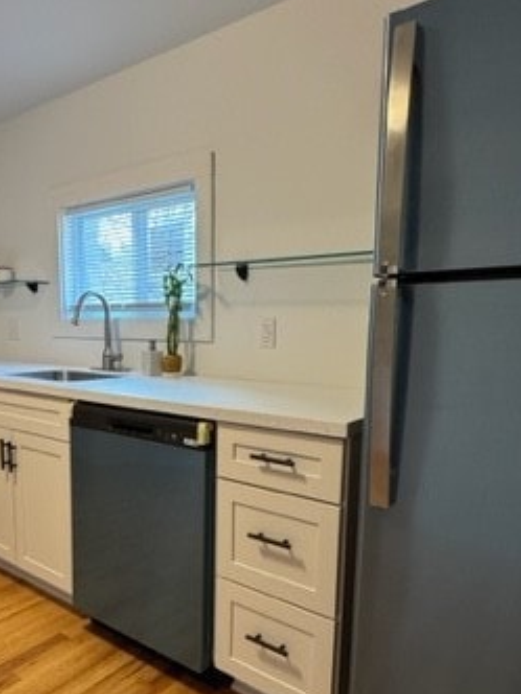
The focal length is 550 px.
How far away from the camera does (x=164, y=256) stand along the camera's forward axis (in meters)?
2.56

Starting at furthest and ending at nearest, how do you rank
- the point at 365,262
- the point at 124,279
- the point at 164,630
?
the point at 124,279 → the point at 365,262 → the point at 164,630

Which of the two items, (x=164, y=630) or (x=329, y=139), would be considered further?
(x=329, y=139)

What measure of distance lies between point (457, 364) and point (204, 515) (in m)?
0.87

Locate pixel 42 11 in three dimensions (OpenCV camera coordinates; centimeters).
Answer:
(-84, -127, 214)

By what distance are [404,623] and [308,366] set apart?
3.67 ft

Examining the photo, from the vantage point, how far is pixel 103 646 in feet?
6.09

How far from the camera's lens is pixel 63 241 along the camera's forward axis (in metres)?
2.94

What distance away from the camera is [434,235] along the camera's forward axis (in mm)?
1079

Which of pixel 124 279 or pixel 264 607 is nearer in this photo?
pixel 264 607

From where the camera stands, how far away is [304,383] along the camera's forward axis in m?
2.13

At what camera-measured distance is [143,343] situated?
8.61 feet

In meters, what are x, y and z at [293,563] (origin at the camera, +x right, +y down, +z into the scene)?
(0.08, 0.59, 1.45)

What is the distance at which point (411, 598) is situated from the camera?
1110mm

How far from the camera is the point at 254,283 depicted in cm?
226

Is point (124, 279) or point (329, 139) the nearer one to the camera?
point (329, 139)

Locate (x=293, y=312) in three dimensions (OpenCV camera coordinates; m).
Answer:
(0.11, -0.12, 2.16)

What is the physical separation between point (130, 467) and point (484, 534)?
3.57ft

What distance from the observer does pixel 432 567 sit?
1.09 metres

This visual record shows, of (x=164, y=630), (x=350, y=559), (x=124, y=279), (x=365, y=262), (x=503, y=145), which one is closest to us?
(x=503, y=145)

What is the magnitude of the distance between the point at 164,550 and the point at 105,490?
0.31 meters

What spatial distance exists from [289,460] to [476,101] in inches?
34.1

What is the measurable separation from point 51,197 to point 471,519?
2.71 metres
